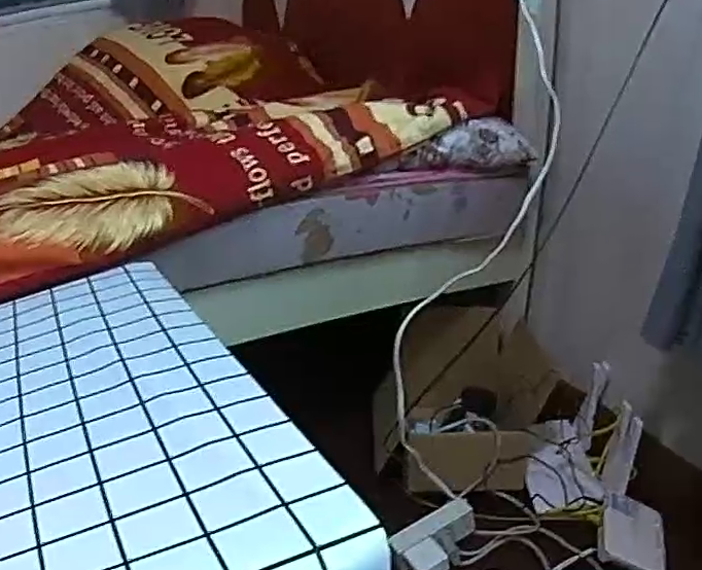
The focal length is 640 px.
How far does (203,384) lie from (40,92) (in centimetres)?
171.0

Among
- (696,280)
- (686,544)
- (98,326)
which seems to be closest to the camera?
(98,326)

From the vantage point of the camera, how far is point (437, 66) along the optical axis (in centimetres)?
123.9

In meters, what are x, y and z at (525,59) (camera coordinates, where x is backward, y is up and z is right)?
(-1.048, 0.417, 0.300)

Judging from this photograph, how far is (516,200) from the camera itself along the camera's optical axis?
3.572 ft

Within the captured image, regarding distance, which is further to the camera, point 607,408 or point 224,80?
point 224,80

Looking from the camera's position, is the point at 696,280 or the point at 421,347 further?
the point at 421,347

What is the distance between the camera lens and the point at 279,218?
865mm

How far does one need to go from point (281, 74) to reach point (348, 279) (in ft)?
2.699

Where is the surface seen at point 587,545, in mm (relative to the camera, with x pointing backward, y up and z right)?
(-837, -378, 360)

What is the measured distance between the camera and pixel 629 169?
96.3 cm

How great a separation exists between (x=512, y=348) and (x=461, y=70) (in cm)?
55.1

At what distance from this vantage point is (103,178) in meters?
0.769

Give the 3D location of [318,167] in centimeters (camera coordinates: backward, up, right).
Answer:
(-87.7, 16.8, -4.5)

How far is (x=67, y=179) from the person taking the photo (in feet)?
2.509

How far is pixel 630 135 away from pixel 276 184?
22.54 inches

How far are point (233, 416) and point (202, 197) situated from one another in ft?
1.477

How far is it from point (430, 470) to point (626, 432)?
1.031ft

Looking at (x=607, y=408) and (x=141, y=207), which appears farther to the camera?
(x=607, y=408)

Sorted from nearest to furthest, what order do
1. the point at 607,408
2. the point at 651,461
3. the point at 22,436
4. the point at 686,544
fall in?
1. the point at 22,436
2. the point at 686,544
3. the point at 651,461
4. the point at 607,408

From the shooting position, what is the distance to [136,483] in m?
0.344

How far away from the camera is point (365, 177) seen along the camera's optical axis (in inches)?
37.09

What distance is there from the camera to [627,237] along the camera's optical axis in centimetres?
99.0
